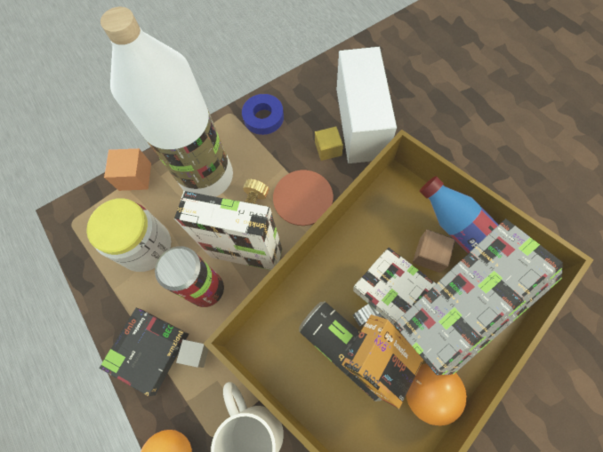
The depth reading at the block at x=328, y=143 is 626 millimetres.
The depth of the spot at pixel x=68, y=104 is 1774 millimetres.
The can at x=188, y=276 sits 461 millimetres from the camera.
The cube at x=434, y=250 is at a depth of 552 millimetres.
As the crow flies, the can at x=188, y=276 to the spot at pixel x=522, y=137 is 568 millimetres.
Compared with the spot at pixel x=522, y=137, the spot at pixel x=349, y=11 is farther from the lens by 1238 millimetres.
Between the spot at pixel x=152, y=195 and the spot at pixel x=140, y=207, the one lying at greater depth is the spot at pixel x=152, y=195.
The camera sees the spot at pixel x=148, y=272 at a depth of 604 millimetres.
